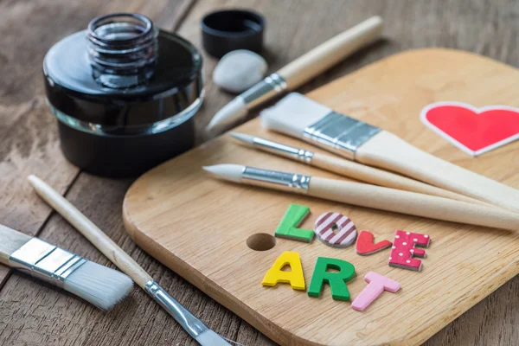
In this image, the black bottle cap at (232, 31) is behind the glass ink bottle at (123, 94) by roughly 15.8 cm.
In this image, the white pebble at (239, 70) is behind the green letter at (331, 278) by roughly 14.1 cm.
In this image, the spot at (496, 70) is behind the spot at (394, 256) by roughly 13.0 cm.
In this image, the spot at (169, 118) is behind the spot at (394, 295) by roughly 6.8 cm.
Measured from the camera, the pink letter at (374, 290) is 43.9 cm away.
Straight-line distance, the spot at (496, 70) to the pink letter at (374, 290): 19.7 cm.
